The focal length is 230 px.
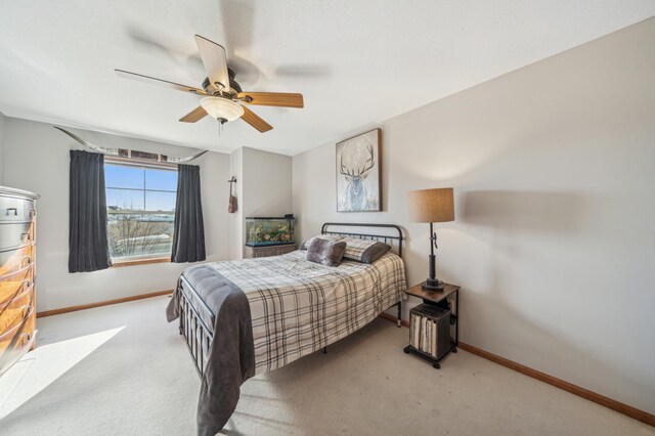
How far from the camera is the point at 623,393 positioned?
158 centimetres

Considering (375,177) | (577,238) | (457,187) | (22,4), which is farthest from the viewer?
(375,177)

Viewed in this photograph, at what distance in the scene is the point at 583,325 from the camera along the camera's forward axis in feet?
5.68

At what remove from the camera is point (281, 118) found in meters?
2.96

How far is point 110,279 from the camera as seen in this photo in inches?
137

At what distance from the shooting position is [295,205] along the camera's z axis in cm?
474

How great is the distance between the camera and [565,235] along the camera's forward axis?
5.90 feet

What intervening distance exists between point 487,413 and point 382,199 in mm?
2219

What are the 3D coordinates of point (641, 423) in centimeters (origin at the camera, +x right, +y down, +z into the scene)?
(201, 131, 150)

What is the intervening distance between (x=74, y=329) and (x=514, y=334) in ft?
15.1

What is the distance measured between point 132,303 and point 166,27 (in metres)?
3.74

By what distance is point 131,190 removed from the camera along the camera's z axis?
3.74 metres

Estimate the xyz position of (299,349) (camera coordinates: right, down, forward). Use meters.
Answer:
(-0.21, 1.00, 1.78)

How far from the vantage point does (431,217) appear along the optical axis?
2125mm

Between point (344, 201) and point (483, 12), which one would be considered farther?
point (344, 201)

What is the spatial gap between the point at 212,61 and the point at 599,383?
347cm

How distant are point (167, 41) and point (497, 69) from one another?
261 centimetres

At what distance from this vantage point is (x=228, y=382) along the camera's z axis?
53.4 inches

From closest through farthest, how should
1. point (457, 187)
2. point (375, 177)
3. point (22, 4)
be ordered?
point (22, 4) < point (457, 187) < point (375, 177)

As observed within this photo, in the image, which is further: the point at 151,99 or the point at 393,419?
the point at 151,99

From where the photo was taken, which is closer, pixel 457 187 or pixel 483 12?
pixel 483 12

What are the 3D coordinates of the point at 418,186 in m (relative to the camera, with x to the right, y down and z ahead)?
(1.06, -0.36, 2.73)

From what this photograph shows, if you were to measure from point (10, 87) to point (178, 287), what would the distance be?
2.45m
